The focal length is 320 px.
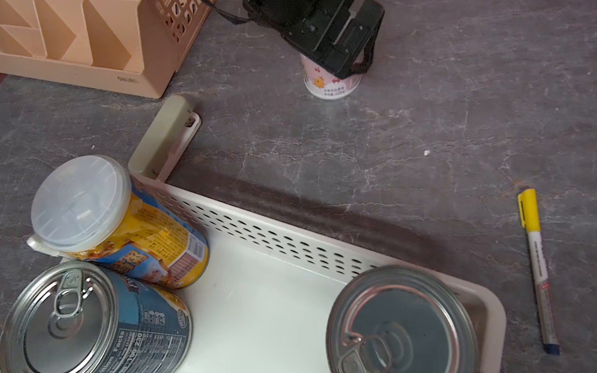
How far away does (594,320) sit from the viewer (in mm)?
253

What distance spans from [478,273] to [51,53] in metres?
0.599

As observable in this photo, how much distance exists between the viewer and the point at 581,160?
318mm

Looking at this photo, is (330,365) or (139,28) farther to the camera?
(139,28)

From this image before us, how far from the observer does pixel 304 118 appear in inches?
15.84

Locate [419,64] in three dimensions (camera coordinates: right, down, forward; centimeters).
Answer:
(15.4, -14.2, 41.0)

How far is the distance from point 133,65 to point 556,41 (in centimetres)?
56.5

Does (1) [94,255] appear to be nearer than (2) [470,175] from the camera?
Yes

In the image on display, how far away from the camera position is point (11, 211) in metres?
0.414

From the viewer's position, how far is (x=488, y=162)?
0.335 m

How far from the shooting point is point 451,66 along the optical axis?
1.310 ft

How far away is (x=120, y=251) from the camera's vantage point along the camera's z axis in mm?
241

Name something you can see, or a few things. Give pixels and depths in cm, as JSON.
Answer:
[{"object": "basket", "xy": [278, 238], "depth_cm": 27.3}]

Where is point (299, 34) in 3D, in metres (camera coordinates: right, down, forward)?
(0.002, -0.125, 0.295)

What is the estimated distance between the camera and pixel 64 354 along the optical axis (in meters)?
0.208

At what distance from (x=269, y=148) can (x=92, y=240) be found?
22.1 cm

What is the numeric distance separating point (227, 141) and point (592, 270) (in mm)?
398

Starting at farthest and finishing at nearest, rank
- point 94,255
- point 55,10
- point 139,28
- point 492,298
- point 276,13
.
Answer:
point 55,10 > point 139,28 > point 276,13 > point 94,255 > point 492,298
